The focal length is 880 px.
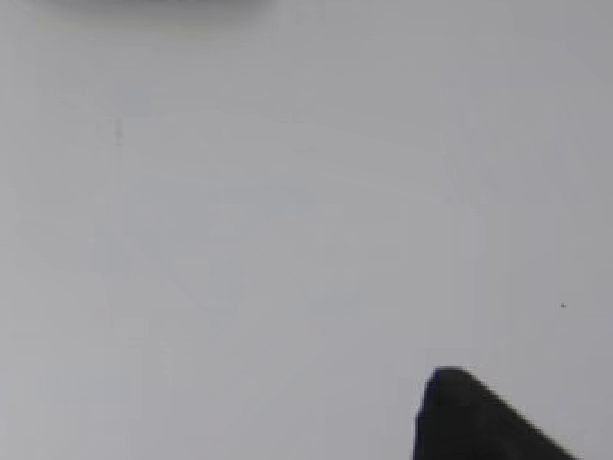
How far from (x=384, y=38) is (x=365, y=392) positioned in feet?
0.694

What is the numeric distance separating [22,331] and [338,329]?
134 millimetres

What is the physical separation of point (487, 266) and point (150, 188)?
159mm

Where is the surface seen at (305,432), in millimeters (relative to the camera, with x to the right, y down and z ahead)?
(0, 81, 353)

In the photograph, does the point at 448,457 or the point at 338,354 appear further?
the point at 338,354

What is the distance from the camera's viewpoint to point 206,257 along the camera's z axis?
395mm

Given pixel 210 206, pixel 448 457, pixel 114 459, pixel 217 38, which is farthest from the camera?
pixel 217 38

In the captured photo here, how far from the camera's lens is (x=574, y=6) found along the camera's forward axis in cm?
52.4

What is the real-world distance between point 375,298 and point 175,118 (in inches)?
5.39

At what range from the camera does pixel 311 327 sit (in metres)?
0.381

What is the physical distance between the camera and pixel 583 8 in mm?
524

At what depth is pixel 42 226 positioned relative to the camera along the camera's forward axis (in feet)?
1.289

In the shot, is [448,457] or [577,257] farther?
[577,257]

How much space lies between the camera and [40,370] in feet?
1.156

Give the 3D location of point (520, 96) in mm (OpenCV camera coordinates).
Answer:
(110, -69, 478)

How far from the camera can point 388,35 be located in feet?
1.619

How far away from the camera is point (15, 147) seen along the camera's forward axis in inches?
16.43

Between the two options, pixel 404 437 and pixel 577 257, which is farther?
pixel 577 257

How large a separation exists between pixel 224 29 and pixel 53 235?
0.521 ft

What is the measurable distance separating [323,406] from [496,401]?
25.5 centimetres

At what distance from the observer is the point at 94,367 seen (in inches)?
14.02

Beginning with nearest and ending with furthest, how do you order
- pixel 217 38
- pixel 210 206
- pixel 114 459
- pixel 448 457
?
1. pixel 448 457
2. pixel 114 459
3. pixel 210 206
4. pixel 217 38

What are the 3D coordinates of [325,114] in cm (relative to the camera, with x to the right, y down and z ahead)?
(0.9, -5.8, 45.4)
